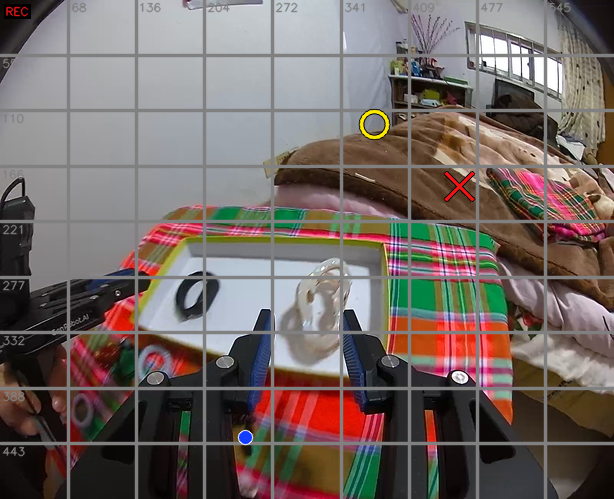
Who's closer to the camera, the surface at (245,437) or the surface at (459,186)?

surface at (245,437)

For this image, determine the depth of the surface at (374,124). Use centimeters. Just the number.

168.5

